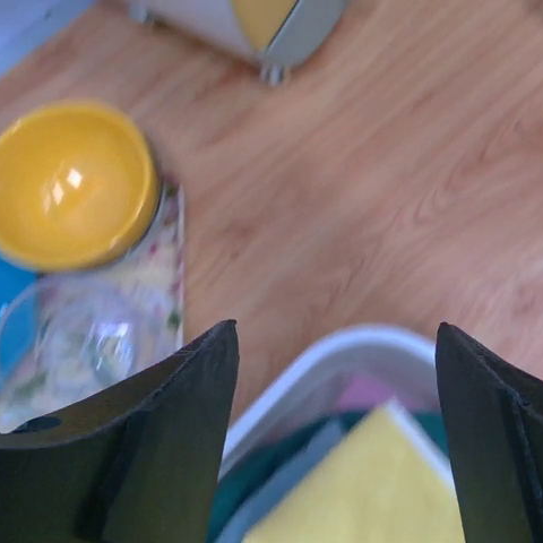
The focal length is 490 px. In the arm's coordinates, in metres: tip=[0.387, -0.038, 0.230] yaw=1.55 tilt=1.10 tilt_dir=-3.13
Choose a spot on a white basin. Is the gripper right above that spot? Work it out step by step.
White basin: pixel (350, 351)
Where the gripper would land: (351, 355)
Error right in the image ≈ -0.001 m
Error up in the image ≈ 0.002 m
Image right, in the arm's axes = (cos(yaw), sin(yaw)) = (cos(1.55), sin(1.55)) = (0.021, 1.000)
Image up, in the arm's axes = (-sin(yaw), cos(yaw)) = (-1.000, 0.021)
Move = error right * image right + error up * image up = -0.001 * (0.021, 1.000) + 0.002 * (-1.000, 0.021) = (-0.002, -0.001) m
Target = tip + move = (0.387, -0.038) + (-0.002, -0.001) = (0.385, -0.039) m
Distance to move = sqrt((-0.002)^2 + (-0.001)^2) = 0.002 m
Lined up (within 0.02 m)? 0.002 < 0.02, so yes
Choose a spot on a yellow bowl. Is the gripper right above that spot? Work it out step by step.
Yellow bowl: pixel (65, 184)
Where the gripper would land: (351, 355)
Error right in the image ≈ -0.198 m
Error up in the image ≈ 0.115 m
Image right, in the arm's axes = (cos(yaw), sin(yaw)) = (cos(1.55), sin(1.55)) = (0.021, 1.000)
Image up, in the arm's axes = (-sin(yaw), cos(yaw)) = (-1.000, 0.021)
Move = error right * image right + error up * image up = -0.198 * (0.021, 1.000) + 0.115 * (-1.000, 0.021) = (-0.119, -0.196) m
Target = tip + move = (0.387, -0.038) + (-0.119, -0.196) = (0.268, -0.234) m
Distance to move = sqrt((-0.119)^2 + (-0.196)^2) = 0.229 m
Lined up (within 0.02 m)? 0.229 >= 0.02, so no
